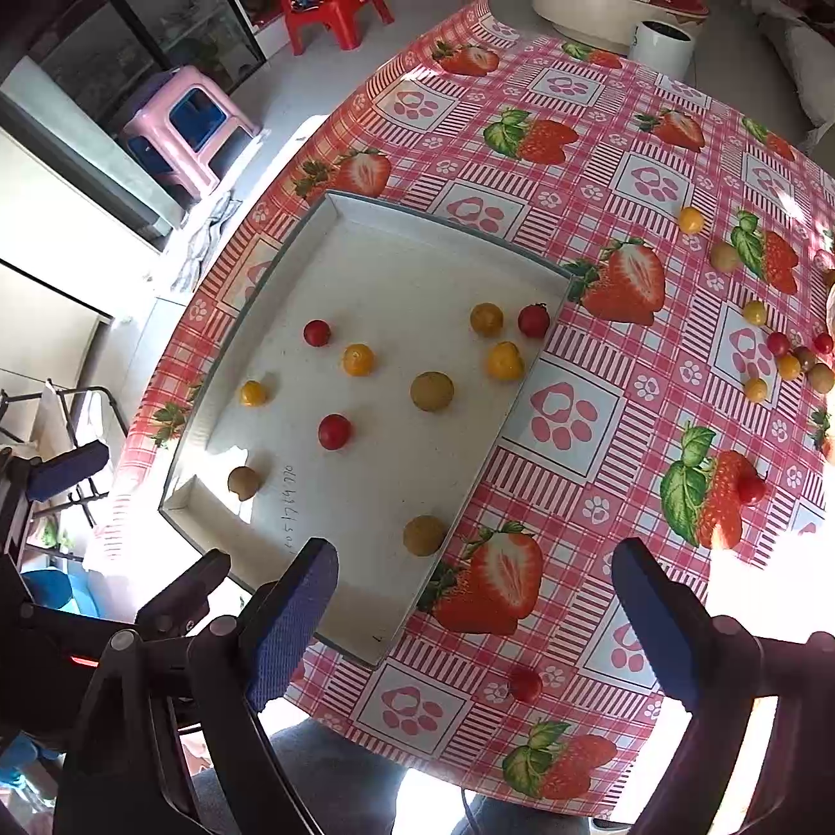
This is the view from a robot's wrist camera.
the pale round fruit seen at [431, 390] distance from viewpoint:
24.0 cm
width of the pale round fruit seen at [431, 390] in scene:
2.8 cm
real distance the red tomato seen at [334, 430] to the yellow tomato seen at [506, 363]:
11.7 cm
